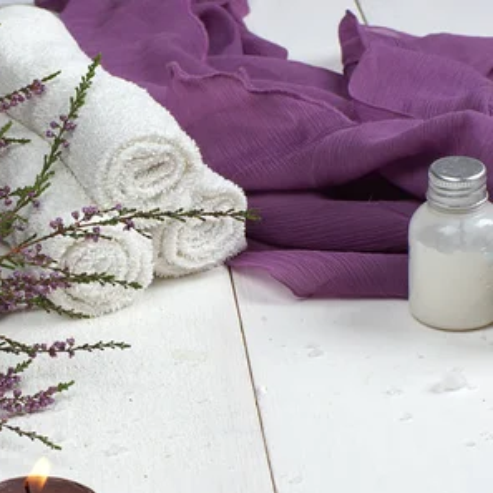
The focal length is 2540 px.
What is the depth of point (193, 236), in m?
1.013
